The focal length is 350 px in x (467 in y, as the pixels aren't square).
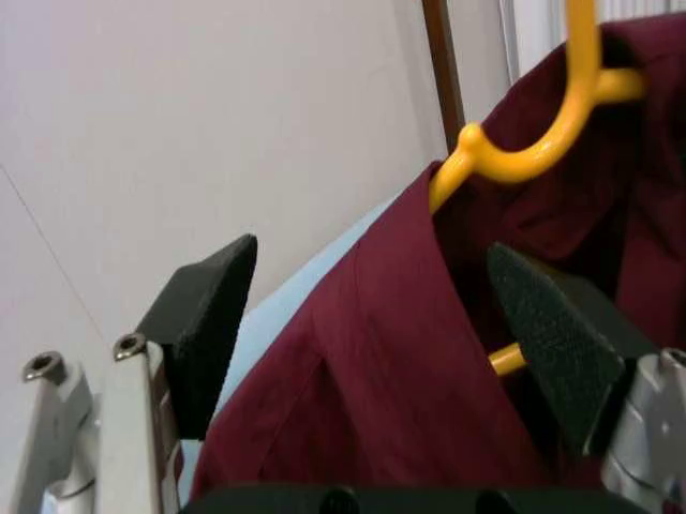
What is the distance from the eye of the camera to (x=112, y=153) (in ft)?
1.567

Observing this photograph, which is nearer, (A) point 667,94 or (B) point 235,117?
(A) point 667,94

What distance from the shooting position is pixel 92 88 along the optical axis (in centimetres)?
45.2

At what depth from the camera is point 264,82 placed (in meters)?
0.603

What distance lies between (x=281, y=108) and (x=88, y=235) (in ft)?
1.105

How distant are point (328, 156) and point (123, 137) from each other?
0.350 m

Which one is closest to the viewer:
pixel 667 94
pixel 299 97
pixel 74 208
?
pixel 667 94

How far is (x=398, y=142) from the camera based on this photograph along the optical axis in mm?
772

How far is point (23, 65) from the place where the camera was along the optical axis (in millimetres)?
407

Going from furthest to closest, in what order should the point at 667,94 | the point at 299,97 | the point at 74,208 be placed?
the point at 299,97 > the point at 74,208 > the point at 667,94

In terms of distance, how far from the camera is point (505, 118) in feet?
0.558

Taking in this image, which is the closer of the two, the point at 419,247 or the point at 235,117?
the point at 419,247

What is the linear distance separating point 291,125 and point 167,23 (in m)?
0.225

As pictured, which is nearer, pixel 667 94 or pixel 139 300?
pixel 667 94

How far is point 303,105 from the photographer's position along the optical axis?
2.133 ft

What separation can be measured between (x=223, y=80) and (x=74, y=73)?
0.199m

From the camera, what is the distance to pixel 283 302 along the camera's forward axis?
1.948ft

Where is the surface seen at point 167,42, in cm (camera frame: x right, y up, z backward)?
(-25.2, 23.9, -50.5)

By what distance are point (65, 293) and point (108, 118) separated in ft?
0.623

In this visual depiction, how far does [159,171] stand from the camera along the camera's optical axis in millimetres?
526

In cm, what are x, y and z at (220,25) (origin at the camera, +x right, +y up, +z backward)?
(-18.9, 28.0, -54.8)

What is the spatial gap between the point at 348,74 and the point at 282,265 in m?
0.311

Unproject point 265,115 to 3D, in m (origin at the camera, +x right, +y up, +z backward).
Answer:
(-0.131, 0.192, -0.612)
